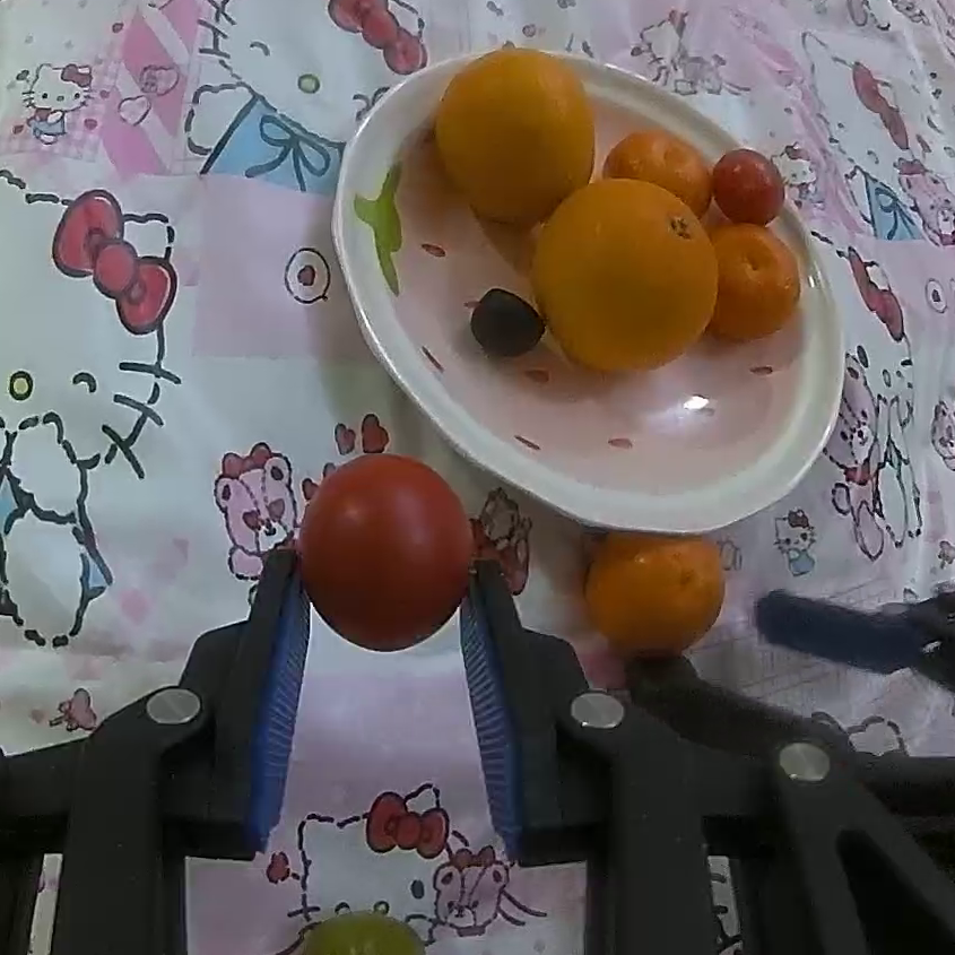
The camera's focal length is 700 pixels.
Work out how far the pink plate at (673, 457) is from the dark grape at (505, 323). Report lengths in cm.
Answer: 7 cm
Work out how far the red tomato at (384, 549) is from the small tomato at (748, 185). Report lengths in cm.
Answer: 21 cm
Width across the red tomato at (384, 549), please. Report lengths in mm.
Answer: 29 mm
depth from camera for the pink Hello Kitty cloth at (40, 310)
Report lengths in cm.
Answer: 18 cm
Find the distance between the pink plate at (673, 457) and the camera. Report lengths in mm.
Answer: 220 mm
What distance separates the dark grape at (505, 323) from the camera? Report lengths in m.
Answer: 0.22 m
